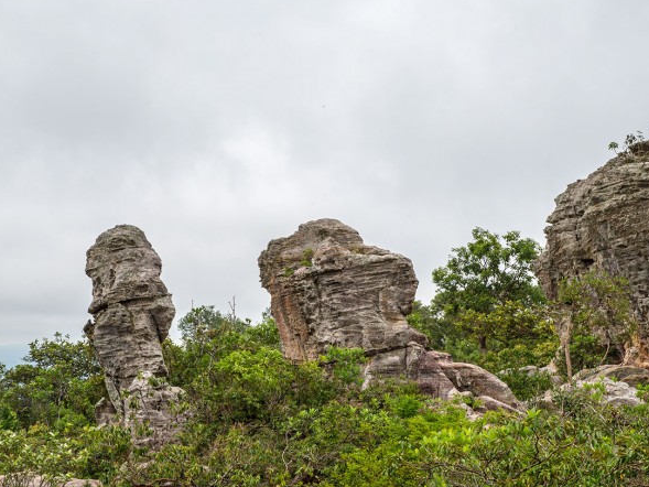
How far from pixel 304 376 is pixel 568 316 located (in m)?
12.9

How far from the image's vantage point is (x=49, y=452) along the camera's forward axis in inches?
472

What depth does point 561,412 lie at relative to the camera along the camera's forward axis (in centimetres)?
834

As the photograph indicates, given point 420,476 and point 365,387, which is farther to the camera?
point 365,387

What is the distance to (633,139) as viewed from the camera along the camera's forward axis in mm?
24203

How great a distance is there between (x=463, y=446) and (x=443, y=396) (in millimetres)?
14967

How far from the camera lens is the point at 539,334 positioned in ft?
114

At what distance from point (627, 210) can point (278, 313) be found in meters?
15.8

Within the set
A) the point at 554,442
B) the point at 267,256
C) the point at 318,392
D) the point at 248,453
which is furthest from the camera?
the point at 267,256

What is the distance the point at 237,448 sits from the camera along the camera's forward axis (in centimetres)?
1173

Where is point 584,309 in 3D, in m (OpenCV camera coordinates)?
(10.81, 2.74, 23.39)

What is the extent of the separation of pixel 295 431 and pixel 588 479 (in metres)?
9.20

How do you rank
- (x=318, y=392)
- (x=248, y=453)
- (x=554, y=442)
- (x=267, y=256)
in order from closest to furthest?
1. (x=554, y=442)
2. (x=248, y=453)
3. (x=318, y=392)
4. (x=267, y=256)

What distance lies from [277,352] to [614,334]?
14353mm

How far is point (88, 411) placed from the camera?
24.2m

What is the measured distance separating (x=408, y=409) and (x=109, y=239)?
13.5 m

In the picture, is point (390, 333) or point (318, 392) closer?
point (318, 392)

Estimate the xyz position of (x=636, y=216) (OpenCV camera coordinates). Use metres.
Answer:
(12.59, -1.07, 22.65)

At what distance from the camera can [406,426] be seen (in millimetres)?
14003

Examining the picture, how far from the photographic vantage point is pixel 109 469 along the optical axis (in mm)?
12758

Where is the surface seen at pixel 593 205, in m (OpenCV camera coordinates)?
(11.55, -1.61, 24.20)

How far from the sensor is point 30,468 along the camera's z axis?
11792 mm

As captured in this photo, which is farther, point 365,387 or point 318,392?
point 365,387
